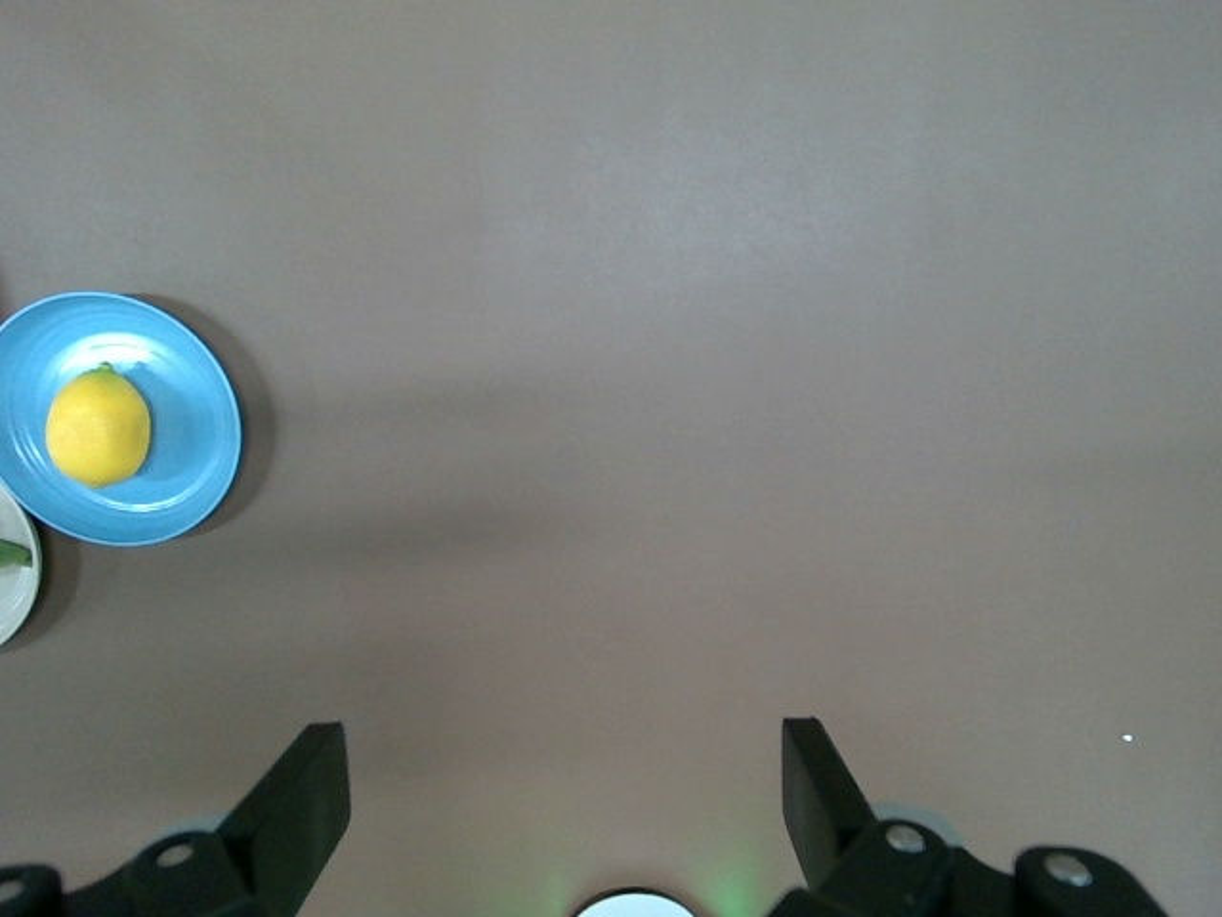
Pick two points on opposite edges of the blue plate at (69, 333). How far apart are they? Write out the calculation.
Real size ≈ 19.4 cm
Edges: (120, 297), (120, 545)
Size in pixels = 545 − 297 = 248 px
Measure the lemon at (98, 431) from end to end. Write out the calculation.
Real size ≈ 7.8 cm
Edges: (73, 379), (122, 478)
Size in pixels = √((122 − 73)² + (478 − 379)²) = 110 px
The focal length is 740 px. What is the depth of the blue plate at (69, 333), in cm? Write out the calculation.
Distance = focal length × real size / size in pixels = 740 × 19.4 / 248 = 57.9 cm
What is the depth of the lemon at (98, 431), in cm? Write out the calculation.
Distance = focal length × real size / size in pixels = 740 × 7.8 / 110 = 52.5 cm
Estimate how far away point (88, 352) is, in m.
0.566
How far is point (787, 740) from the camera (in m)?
0.142
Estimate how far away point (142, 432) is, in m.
0.549
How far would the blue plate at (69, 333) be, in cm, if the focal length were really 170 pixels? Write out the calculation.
Distance = focal length × real size / size in pixels = 170 × 19.4 / 248 = 13.3 cm
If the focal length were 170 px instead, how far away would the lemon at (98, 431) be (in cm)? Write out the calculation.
Distance = focal length × real size / size in pixels = 170 × 7.8 / 110 = 12.1 cm
